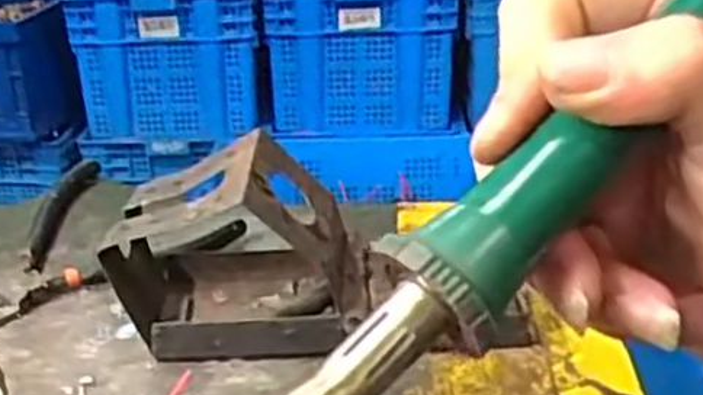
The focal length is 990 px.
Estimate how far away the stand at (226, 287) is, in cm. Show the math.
Opposite edges: (165, 176), (320, 356)
Physical size ≈ 10.6 cm
Apparent size = sqrt((320 - 165)^2 + (356 - 176)^2) = 238 px
Depth = focal length * physical size / apparent size = 990 * 10.6 / 238 = 44.1 cm
